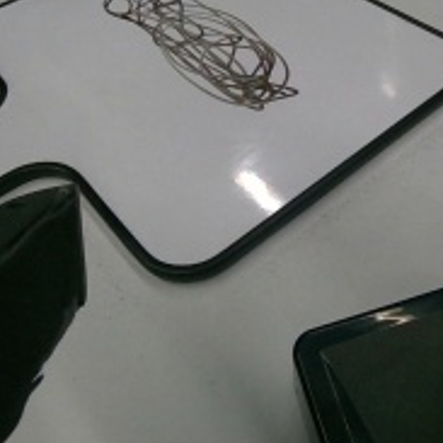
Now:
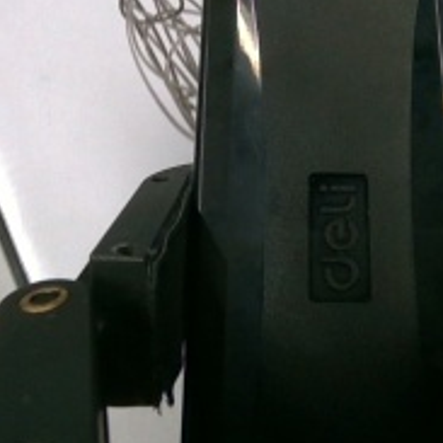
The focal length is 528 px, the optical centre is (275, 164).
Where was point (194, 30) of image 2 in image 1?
[216, 43]
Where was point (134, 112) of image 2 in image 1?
[181, 97]
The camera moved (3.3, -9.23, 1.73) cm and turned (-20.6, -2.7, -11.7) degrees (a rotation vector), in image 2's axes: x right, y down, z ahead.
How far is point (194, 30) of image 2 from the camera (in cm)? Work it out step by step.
Same point in image 1: (216, 43)
Lens distortion: small
With the camera's turn undone = (216, 43) rotated by (20.6, 2.7, 11.7) degrees = (285, -193)
Disparity in y = -193 - 30 = -223 px
Pixels from centre = -193 - 164 = -357 px
Depth = (focal length × move down - pixels from centre × move ahead) / disparity = (528 × (-9.23) - (-357) × 1.73) / (-223) = (-4873.44 - (-617.61)) / (-223) = -4255.83 / (-223) = 19.1 cm
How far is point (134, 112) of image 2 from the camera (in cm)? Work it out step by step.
Same point in image 1: (181, 97)
Lens distortion: small
With the camera's turn undone = (181, 97) rotated by (20.6, 2.7, 11.7) degrees = (235, -130)
Disparity in y = -130 - 112 = -242 px
Pixels from centre = -130 - 164 = -294 px
Depth = (focal length × move down - pixels from centre × move ahead) / disparity = (528 × (-9.23) - (-294) × 1.73) / (-242) = (-4873.44 - (-508.62)) / (-242) = -4364.82 / (-242) = 18.0 cm
